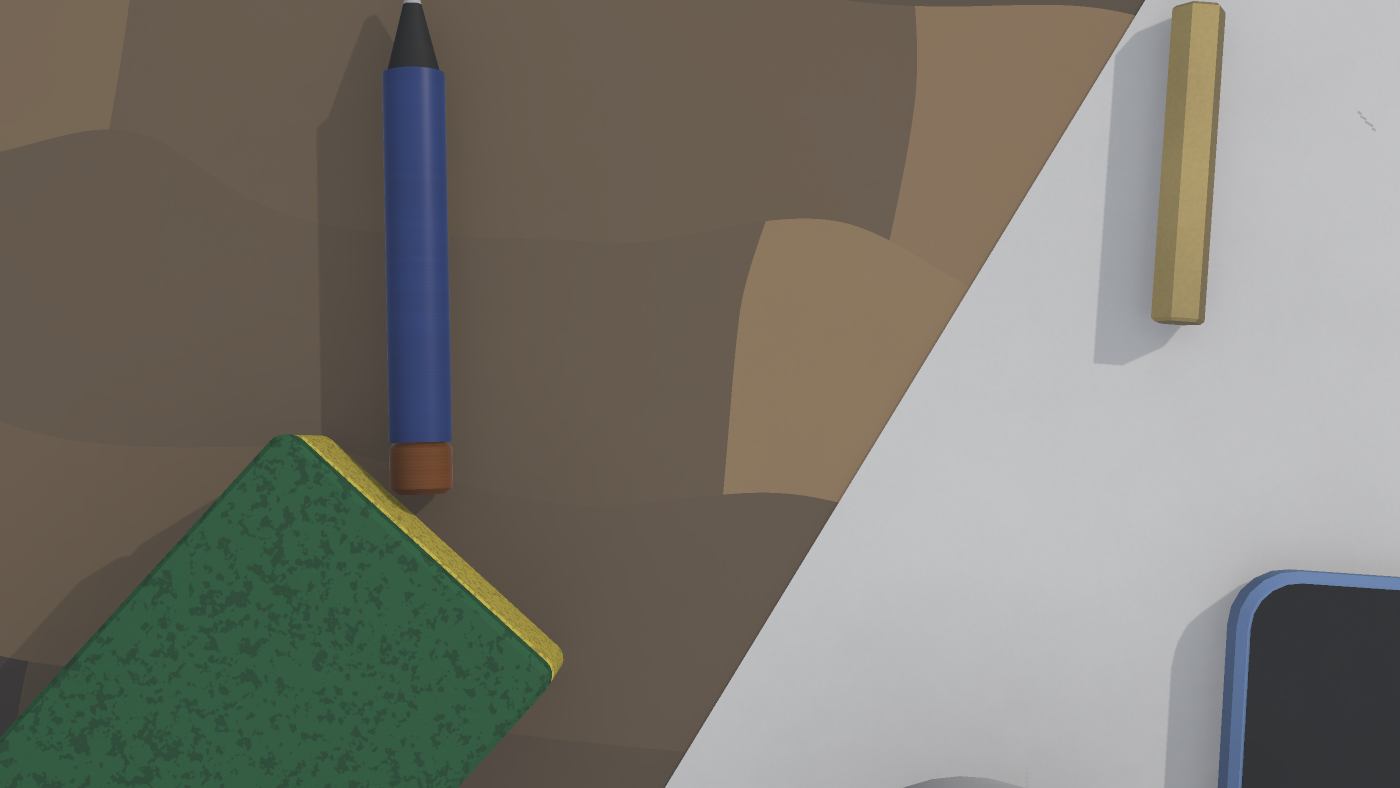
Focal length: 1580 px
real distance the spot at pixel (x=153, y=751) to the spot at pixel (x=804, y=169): 15 cm
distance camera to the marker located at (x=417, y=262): 28 cm
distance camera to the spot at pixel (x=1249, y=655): 28 cm
